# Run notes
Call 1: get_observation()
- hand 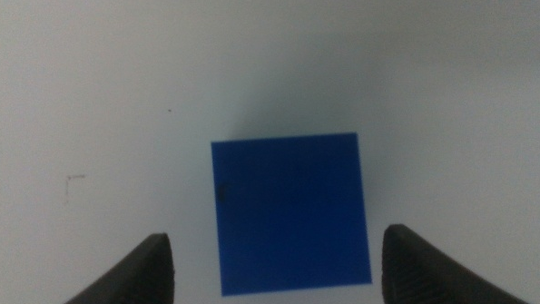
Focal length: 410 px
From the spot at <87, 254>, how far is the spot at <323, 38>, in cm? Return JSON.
{"value_cm": 14.5}
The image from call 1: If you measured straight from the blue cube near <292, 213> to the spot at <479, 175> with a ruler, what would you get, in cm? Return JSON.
{"value_cm": 9.7}
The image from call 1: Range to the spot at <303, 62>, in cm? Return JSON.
{"value_cm": 19.0}
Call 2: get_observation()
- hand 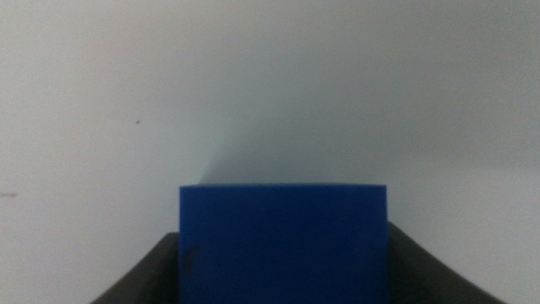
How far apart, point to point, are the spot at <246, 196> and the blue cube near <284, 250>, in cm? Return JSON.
{"value_cm": 1.7}
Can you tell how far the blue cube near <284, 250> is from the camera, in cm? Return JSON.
{"value_cm": 10.6}
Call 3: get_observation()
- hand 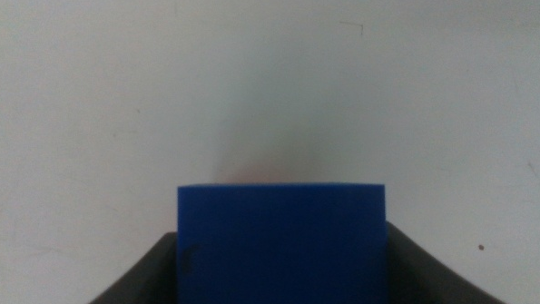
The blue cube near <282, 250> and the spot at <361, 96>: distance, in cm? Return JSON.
{"value_cm": 16.9}
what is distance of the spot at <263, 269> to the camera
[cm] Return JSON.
{"value_cm": 11.0}
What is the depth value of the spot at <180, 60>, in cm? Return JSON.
{"value_cm": 25.4}
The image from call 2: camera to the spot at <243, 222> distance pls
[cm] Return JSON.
{"value_cm": 10.7}
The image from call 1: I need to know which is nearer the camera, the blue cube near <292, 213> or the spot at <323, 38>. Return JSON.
{"value": "blue cube near <292, 213>"}
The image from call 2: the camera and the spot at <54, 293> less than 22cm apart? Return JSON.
{"value": true}
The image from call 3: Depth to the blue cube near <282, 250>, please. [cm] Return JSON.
{"value_cm": 11.1}
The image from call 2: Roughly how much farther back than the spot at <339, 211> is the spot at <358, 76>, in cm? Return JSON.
{"value_cm": 6.1}
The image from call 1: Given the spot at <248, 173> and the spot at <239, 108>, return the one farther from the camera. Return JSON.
{"value": "spot at <239, 108>"}
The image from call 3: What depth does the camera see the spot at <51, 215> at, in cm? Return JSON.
{"value_cm": 24.4}
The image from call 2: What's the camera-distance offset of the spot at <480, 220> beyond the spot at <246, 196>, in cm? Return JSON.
{"value_cm": 6.2}
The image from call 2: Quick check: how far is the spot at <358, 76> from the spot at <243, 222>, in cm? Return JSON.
{"value_cm": 9.1}
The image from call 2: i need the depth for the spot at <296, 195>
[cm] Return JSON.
{"value_cm": 10.8}
